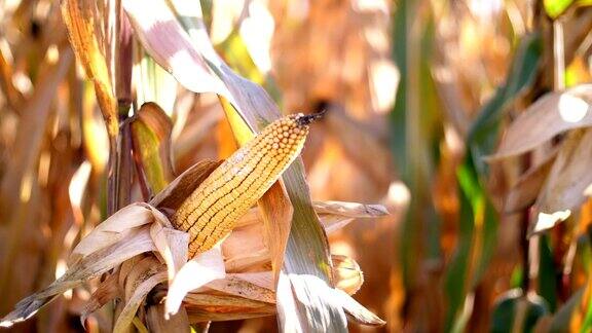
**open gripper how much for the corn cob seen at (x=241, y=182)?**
4.3 cm

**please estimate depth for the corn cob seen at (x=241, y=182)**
116.8 cm

